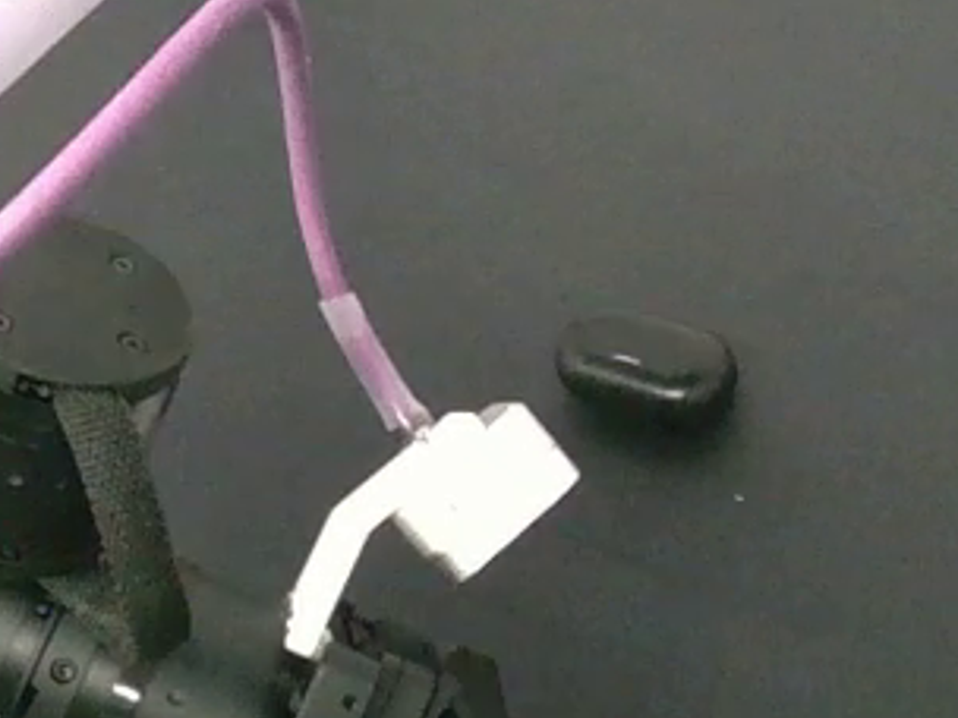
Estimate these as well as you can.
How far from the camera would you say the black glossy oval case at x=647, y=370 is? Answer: 47 centimetres
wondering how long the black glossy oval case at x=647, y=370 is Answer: 6 centimetres
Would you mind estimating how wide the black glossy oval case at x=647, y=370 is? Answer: 4 centimetres
